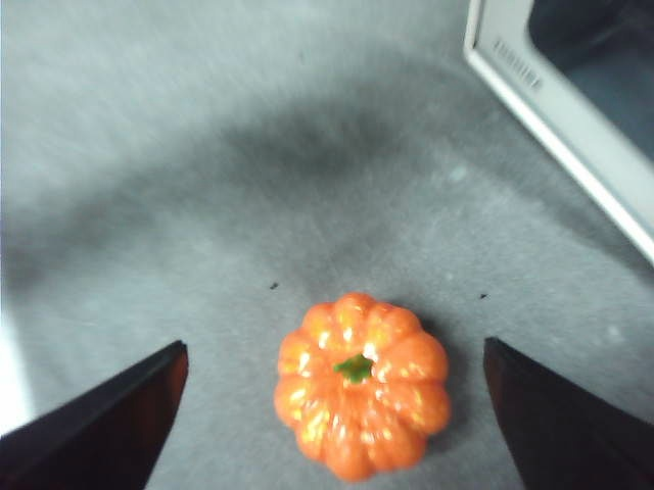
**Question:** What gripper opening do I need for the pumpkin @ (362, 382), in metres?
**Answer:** 0.077 metres.

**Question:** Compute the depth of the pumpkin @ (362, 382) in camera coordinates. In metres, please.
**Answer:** 0.203 metres.

